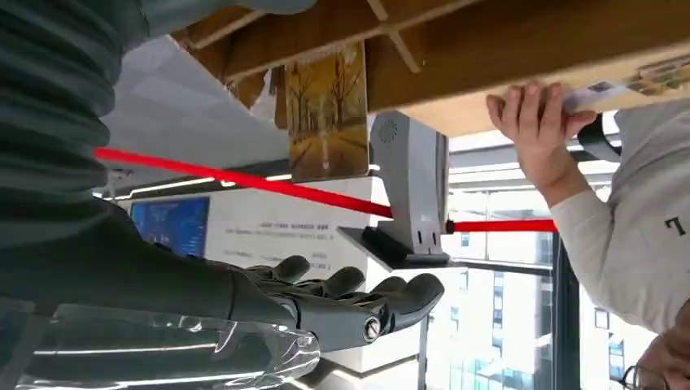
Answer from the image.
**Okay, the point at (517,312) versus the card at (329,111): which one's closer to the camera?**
The card at (329,111) is nearer the lens.

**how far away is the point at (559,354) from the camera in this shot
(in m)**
2.67 meters or so.

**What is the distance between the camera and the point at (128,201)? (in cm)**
The depth is 643 centimeters.

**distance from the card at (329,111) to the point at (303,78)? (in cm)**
Roughly 3 centimeters in a straight line.

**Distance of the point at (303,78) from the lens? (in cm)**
It's about 19 centimeters away.

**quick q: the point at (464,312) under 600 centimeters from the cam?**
yes

